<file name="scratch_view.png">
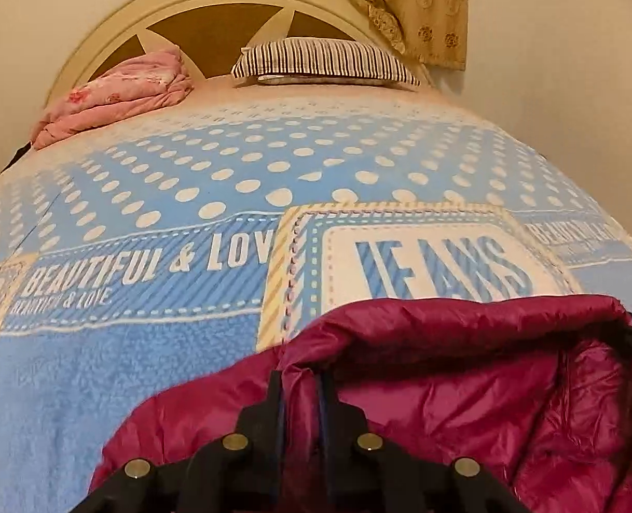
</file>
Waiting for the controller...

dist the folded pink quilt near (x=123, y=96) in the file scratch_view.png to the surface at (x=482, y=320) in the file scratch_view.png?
Around 105.8 cm.
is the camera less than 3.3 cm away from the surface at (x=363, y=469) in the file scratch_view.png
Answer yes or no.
No.
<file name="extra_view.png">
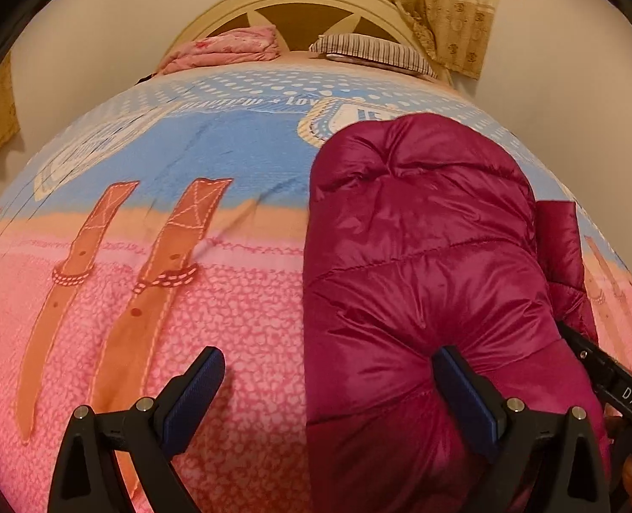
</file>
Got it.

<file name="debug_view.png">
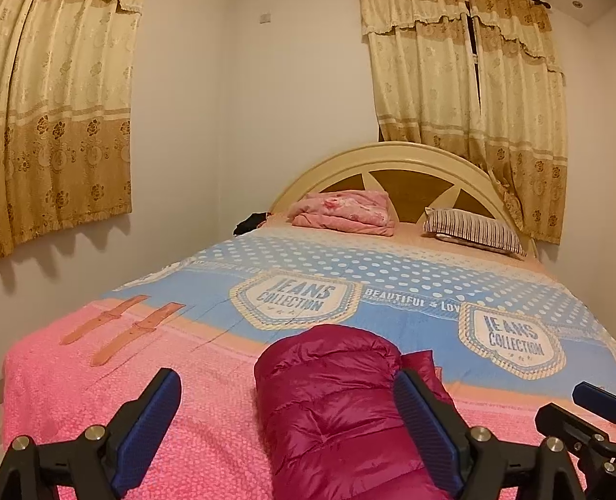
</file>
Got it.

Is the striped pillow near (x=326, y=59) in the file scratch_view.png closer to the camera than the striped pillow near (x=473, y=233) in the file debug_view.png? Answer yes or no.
Yes.
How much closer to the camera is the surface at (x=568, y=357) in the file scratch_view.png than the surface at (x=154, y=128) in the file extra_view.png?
17.8 cm.
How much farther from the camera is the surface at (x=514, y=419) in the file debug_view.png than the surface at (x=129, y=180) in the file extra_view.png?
9.3 cm.
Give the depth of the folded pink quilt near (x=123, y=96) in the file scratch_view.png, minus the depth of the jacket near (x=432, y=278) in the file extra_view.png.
65.5 cm.
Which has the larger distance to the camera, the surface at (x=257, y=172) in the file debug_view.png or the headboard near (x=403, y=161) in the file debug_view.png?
The surface at (x=257, y=172) in the file debug_view.png.
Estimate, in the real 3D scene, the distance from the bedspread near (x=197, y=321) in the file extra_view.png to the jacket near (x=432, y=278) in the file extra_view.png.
Around 13.2 cm.
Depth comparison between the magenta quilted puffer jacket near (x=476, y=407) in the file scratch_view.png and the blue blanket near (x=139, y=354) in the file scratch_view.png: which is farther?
The blue blanket.
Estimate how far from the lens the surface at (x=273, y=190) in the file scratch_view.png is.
Around 35.6 cm.
